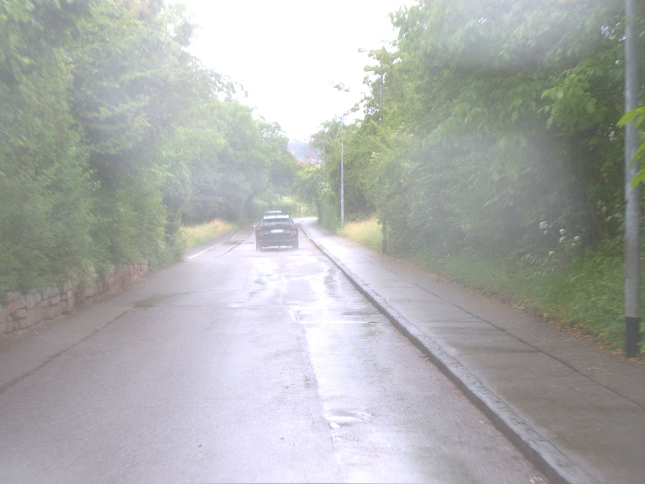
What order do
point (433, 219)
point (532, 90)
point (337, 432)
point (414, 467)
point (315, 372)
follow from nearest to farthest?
1. point (414, 467)
2. point (337, 432)
3. point (315, 372)
4. point (532, 90)
5. point (433, 219)

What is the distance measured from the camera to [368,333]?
1859cm

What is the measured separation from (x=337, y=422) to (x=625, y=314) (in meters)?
4.36

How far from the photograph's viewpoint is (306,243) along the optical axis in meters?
55.9

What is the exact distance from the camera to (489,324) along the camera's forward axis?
17.7m

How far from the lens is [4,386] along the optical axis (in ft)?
42.6

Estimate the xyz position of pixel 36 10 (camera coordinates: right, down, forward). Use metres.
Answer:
(-2.41, -1.93, 11.58)

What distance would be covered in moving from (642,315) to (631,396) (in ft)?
6.03

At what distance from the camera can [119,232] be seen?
79.4 ft

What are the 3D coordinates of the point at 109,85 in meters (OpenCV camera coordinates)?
(-3.56, -2.60, 23.06)

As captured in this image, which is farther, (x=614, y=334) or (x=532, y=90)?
(x=532, y=90)

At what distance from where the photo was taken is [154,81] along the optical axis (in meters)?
22.8

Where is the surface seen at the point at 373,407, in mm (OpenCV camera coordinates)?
(421, 1358, 11403)

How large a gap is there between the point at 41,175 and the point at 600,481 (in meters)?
10.7

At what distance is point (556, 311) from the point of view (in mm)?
17684

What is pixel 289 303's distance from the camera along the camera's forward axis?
25.4 meters

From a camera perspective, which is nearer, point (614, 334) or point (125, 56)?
point (614, 334)

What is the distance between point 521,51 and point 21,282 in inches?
256

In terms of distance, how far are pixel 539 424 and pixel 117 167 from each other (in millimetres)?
15001

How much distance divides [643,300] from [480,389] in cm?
189

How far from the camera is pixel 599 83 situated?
15867mm

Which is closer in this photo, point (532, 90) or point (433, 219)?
point (532, 90)

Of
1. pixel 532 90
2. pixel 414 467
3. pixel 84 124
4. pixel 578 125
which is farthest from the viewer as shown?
pixel 84 124
